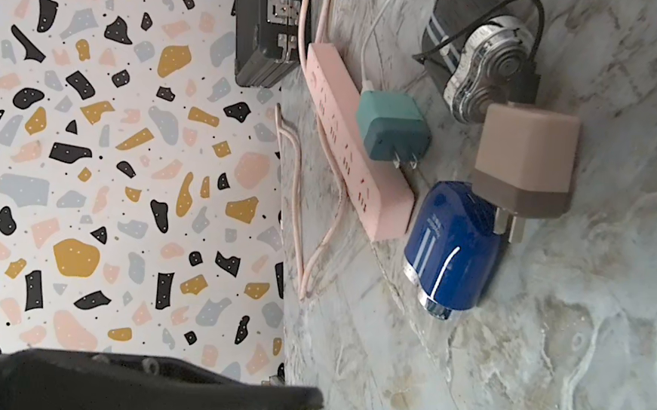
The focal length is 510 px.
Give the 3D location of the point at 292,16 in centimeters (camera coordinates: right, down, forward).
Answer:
(-4.5, -21.0, 58.9)

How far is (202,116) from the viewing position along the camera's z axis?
0.81 meters

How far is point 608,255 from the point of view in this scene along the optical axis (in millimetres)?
223

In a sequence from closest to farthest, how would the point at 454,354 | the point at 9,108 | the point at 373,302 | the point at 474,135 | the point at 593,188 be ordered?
the point at 593,188, the point at 474,135, the point at 454,354, the point at 373,302, the point at 9,108

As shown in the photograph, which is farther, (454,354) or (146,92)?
(146,92)

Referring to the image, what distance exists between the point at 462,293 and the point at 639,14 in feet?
0.49

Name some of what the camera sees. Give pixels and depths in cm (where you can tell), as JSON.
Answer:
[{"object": "beige adapter", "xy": [529, 163], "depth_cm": 23.0}, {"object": "pink power strip", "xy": [355, 139]}, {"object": "grey three-headed shaver", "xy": [477, 53], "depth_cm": 25.2}]

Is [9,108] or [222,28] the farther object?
[222,28]

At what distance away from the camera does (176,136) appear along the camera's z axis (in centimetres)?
79.5

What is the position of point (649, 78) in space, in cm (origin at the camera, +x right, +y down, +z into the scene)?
(12.3, -4.6, 20.2)

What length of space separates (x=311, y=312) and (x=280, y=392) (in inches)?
19.43

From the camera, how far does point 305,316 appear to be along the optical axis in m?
0.64

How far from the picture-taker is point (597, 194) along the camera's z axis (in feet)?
0.75

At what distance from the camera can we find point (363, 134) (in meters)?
0.36

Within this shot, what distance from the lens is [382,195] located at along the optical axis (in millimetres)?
364

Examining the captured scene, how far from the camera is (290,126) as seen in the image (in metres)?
0.71

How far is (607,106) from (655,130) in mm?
24

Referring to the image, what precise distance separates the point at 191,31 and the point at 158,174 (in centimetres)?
22.5
